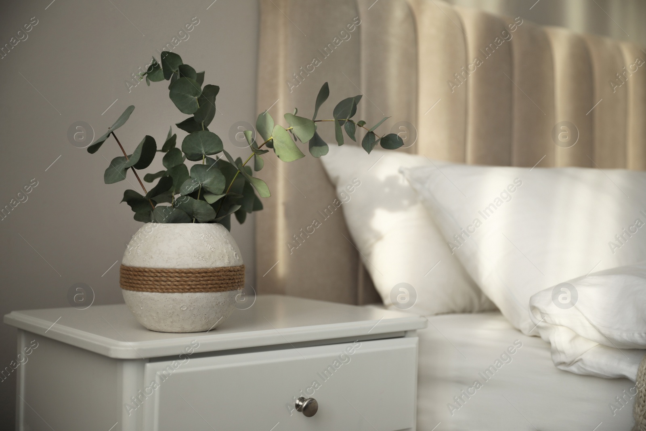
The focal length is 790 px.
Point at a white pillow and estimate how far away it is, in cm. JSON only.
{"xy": [399, 233], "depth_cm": 151.6}
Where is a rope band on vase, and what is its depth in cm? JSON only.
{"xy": [181, 279], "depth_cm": 104.7}
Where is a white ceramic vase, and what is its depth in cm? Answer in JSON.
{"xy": [181, 256], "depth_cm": 105.0}
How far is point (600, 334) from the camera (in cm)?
116.0
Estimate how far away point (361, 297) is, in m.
1.63
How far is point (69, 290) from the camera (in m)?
1.36
